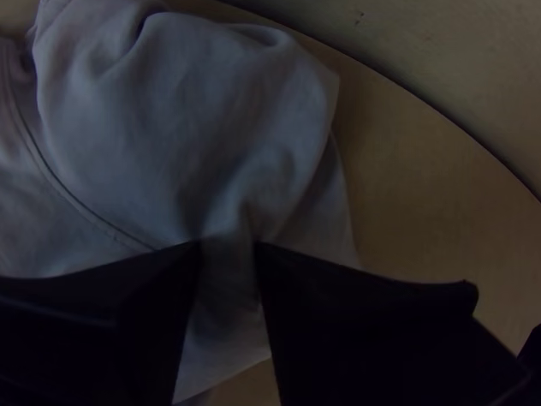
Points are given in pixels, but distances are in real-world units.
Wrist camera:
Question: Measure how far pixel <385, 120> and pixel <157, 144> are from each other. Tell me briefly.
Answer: 10.9 centimetres or so.

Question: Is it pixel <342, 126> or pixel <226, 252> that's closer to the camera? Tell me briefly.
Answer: Pixel <226, 252> is closer to the camera.

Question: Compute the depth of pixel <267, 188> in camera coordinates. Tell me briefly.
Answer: It's 10.5 centimetres away.

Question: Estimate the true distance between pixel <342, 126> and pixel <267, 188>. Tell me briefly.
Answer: Estimated: 5.5 centimetres.

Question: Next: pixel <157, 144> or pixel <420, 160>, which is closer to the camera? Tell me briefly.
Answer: Pixel <157, 144> sits closer.

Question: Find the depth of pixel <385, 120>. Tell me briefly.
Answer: Pixel <385, 120> sits about 13.8 centimetres away.

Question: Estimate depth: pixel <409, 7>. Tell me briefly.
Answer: Roughly 10.6 centimetres from the viewpoint.

